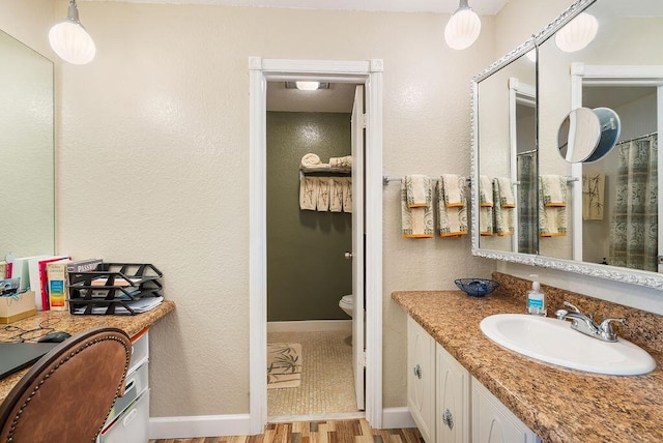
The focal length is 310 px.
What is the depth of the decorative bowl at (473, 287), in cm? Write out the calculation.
Opposite edges: (454, 283), (499, 283)
Real span ≈ 24.6 cm
Span in the image = 499 - 454 = 45 px
Depth = focal length · real span / span in the image = 310 · 24.6 / 45 = 169.5 cm
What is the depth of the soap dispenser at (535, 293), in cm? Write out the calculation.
Opposite edges: (536, 275), (536, 315)
Real span ≈ 17.9 cm
Span in the image = 315 - 275 = 40 px
Depth = focal length · real span / span in the image = 310 · 17.9 / 40 = 138.7 cm
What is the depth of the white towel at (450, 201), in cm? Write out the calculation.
Opposite edges: (451, 173), (452, 236)
Real span ≈ 37.2 cm
Span in the image = √((452 - 451)² + (236 - 173)²) = 63 px
Depth = focal length · real span / span in the image = 310 · 37.2 / 63 = 183.0 cm
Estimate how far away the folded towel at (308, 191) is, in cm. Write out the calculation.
Opposite edges: (309, 176), (307, 210)
Real span ≈ 37.2 cm
Span in the image = √((309 - 307)² + (210 - 176)²) = 34 px
Depth = focal length · real span / span in the image = 310 · 37.2 / 34 = 339.2 cm
